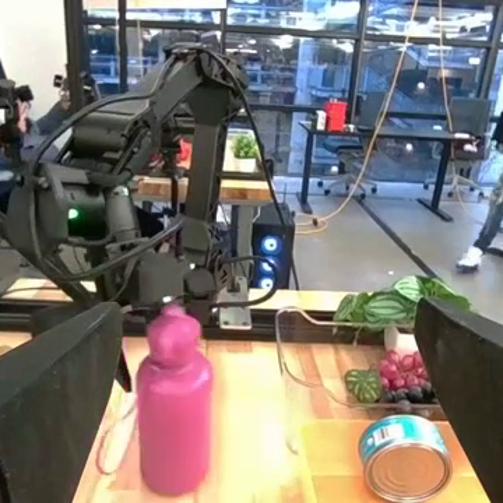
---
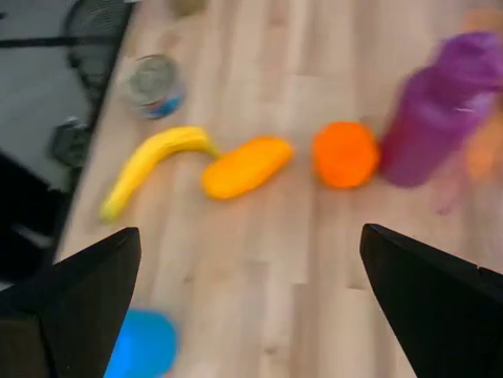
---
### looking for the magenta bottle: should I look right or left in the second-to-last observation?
Left

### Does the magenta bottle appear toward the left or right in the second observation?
Right

